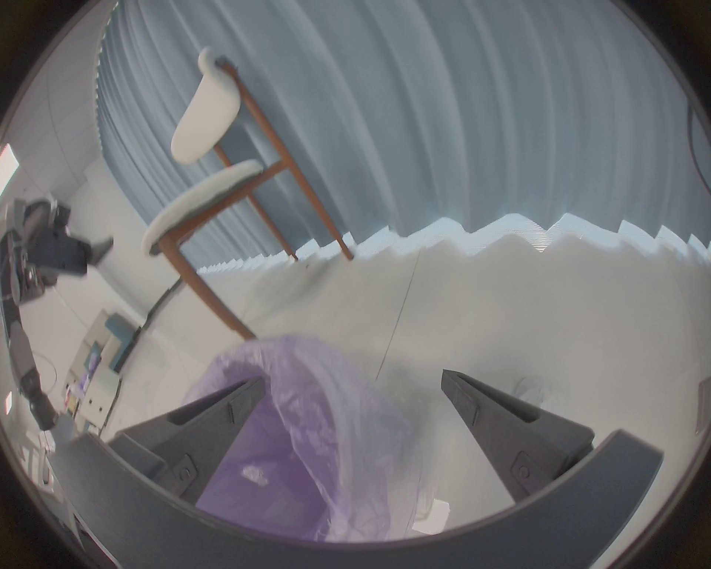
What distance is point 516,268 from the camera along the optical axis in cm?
37.3

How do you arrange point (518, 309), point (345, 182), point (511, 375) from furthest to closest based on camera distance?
point (345, 182) → point (518, 309) → point (511, 375)

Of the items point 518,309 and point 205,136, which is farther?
point 205,136

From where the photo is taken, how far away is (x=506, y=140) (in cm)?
31.9

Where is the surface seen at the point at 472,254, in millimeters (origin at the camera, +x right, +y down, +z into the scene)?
(316, -82, 468)

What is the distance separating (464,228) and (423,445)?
51.7 cm

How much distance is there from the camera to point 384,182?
0.488 meters

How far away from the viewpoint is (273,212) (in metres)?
0.770

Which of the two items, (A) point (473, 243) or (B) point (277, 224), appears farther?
(B) point (277, 224)

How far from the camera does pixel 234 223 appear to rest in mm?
945

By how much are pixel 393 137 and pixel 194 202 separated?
471mm

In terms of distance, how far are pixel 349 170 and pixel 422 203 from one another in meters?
0.245

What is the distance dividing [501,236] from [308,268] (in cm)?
71.9

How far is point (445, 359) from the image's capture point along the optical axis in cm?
32.4

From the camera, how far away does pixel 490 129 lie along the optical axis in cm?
30.4

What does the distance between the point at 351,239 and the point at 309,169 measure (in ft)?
0.957

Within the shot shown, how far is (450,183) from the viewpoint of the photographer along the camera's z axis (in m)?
0.443

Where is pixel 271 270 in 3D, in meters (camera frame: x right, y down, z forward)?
(-0.453, -0.078, 0.987)

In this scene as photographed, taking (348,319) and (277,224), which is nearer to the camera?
(348,319)

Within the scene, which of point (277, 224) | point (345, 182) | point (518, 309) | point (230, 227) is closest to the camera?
point (518, 309)

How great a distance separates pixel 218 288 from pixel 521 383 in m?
1.676

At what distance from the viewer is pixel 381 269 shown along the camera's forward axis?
592mm

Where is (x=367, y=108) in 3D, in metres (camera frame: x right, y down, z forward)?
(0.028, -0.412, 0.352)
